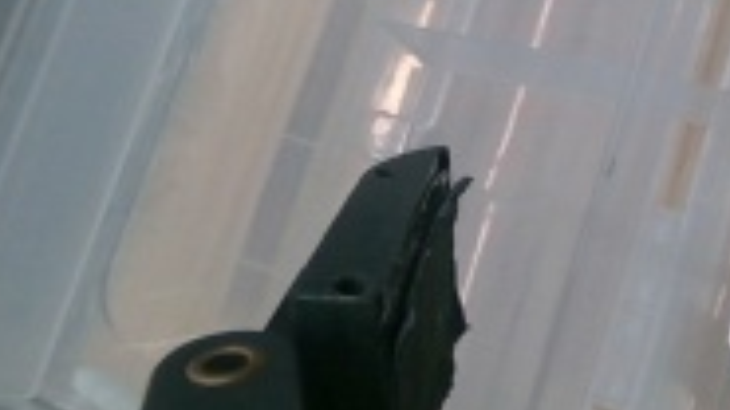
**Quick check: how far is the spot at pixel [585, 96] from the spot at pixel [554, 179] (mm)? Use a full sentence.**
Going straight from the spot at pixel [585, 96] to the spot at pixel [554, 179] covers 35 mm.

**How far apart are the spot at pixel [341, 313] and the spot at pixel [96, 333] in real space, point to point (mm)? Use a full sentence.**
The distance separating the spot at pixel [341, 313] and the spot at pixel [96, 333] is roughly 373 mm.

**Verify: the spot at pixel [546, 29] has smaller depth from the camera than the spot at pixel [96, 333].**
yep

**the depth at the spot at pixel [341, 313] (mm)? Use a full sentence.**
The camera sees the spot at pixel [341, 313] at a depth of 75 mm.

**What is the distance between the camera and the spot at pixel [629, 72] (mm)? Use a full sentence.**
The camera sees the spot at pixel [629, 72] at a depth of 319 mm.

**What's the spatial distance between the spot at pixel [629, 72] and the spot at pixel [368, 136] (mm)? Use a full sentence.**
As the crow flies, the spot at pixel [629, 72] to the spot at pixel [368, 136] is 115 mm.

